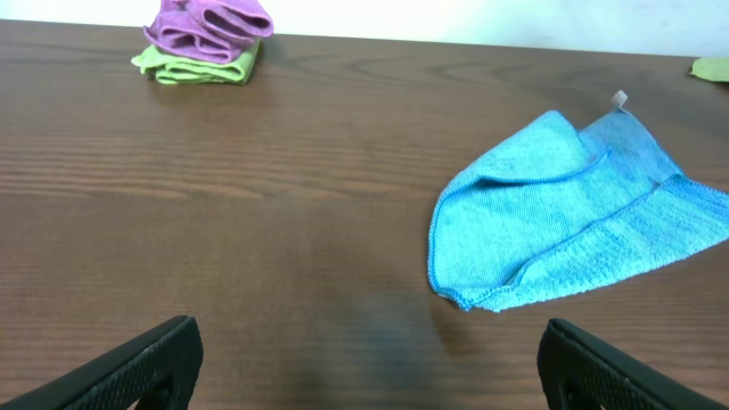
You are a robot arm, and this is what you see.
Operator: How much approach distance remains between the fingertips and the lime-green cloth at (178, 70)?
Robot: 14.6 inches.
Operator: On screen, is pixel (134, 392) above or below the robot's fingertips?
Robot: Below.
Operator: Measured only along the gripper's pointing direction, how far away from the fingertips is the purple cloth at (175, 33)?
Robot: 14.3 inches.
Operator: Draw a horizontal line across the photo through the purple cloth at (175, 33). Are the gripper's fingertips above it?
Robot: No.
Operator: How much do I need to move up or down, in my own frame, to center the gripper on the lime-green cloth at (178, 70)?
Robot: Up by 1.1 inches.
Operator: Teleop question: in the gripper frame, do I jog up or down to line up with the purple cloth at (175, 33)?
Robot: Up.
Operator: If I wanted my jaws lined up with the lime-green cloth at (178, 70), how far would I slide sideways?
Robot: Left by 8.5 inches.
